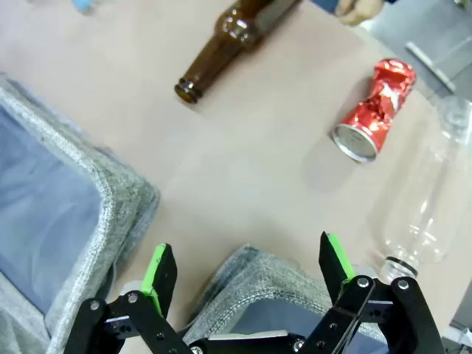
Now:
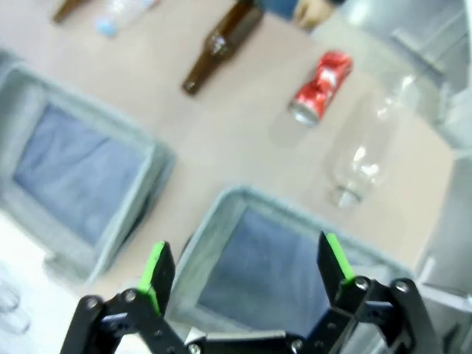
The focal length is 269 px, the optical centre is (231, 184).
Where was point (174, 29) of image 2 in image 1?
[176, 6]
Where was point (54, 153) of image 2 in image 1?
out of view
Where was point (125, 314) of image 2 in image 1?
on the gripper
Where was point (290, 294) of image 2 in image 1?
out of view
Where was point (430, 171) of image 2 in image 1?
out of view
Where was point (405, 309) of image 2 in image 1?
on the gripper
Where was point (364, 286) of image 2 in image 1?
on the gripper
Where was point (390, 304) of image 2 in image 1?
on the gripper
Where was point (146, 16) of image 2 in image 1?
out of view
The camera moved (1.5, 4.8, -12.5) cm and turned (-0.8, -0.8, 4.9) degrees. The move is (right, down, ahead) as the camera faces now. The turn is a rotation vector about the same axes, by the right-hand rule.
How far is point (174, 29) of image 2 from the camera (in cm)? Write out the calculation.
In image 1: (176, 6)
Lens distortion: too large to triangulate
Depth ~ 39.1 cm
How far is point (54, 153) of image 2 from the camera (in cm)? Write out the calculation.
In image 1: out of view, so can't triangulate
Depth ~ 35.1 cm
